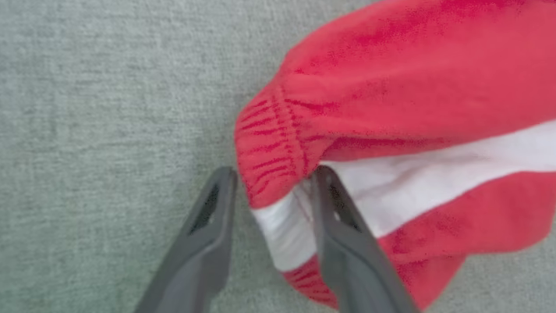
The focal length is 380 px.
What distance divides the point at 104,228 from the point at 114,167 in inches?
0.63

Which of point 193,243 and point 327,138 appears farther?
point 327,138

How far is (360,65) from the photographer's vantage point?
10.3 centimetres

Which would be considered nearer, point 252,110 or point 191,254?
point 191,254

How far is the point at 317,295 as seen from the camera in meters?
0.112

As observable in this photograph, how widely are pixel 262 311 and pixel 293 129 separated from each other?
0.177 feet

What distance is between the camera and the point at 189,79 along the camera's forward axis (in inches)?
4.60

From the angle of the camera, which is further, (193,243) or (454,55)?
(454,55)

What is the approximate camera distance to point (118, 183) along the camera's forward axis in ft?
0.337

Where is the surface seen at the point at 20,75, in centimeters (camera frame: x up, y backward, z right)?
(2.2, -9.8, -6.9)

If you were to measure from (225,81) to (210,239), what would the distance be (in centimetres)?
6.2

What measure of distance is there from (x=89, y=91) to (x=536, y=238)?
0.131 meters

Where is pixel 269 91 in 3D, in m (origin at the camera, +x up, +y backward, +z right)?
(0.017, -0.100, -0.003)

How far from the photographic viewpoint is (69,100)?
0.102m

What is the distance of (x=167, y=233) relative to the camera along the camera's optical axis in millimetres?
106

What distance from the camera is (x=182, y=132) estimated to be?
0.112 m

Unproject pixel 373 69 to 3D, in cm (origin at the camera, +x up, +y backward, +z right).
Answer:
(2.3, -10.2, 2.5)

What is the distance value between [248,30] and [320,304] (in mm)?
90

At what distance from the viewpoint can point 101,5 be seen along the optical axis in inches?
4.38

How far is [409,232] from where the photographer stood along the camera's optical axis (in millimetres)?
102

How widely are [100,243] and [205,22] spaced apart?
0.075 meters
